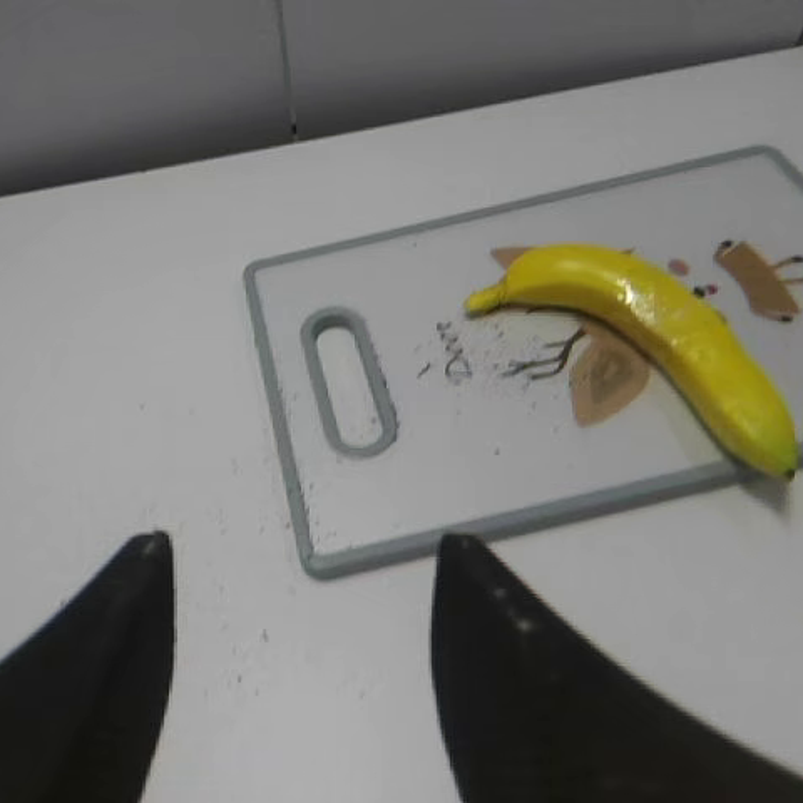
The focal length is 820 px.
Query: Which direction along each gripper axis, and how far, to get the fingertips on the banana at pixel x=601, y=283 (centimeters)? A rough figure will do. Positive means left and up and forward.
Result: (-17, -4, 35)
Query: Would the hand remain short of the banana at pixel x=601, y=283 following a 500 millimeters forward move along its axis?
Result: no
